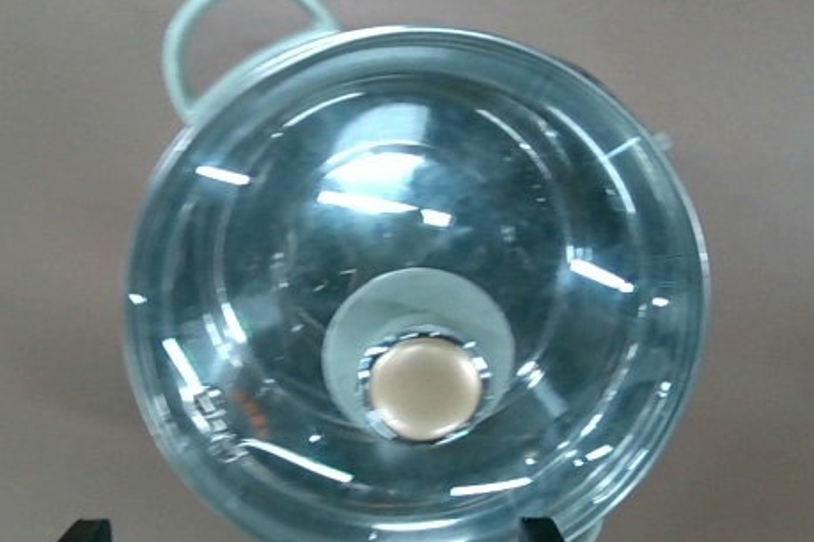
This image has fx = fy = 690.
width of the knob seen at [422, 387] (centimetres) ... 3.7
